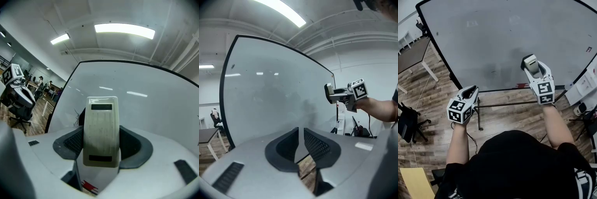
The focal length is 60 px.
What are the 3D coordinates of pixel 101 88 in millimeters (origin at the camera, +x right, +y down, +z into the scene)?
(10, -64, 322)

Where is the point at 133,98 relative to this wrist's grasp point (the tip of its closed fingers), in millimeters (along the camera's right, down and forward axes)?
(158, -55, 130)

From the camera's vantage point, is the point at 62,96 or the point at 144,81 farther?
the point at 62,96

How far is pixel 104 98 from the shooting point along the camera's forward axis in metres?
0.095

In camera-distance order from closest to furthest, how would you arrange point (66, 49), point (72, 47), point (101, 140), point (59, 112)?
point (101, 140) < point (59, 112) < point (72, 47) < point (66, 49)

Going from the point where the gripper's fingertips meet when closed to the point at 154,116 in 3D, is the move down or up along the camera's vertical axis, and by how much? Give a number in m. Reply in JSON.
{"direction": "down", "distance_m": 0.023}

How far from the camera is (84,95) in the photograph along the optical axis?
13.85 inches

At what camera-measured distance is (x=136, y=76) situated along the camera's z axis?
0.260 meters

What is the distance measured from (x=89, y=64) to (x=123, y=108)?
421 millimetres

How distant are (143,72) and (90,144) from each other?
0.366 meters

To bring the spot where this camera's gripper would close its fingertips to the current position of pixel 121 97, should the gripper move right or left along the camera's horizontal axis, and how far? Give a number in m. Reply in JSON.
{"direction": "right", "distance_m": 0.107}

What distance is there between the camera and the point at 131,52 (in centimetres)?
156.6

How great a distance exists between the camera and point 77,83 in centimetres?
41.5

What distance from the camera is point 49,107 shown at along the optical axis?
9.311 feet

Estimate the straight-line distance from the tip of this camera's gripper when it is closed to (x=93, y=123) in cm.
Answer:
2.9

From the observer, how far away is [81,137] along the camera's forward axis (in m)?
0.077

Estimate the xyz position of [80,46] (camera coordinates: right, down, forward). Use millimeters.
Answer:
(-998, -2710, 2266)

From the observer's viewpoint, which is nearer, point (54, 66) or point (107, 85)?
point (107, 85)

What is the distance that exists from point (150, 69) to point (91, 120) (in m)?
0.381

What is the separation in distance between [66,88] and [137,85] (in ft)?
1.711

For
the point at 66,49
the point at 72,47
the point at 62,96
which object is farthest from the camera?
the point at 66,49

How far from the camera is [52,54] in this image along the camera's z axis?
2629mm

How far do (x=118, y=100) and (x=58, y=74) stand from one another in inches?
195.29

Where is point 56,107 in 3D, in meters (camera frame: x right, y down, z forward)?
(-0.379, 0.069, 0.448)

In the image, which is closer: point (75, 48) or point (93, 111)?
point (93, 111)

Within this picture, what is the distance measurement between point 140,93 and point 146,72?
0.137m

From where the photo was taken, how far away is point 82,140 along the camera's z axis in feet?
0.261
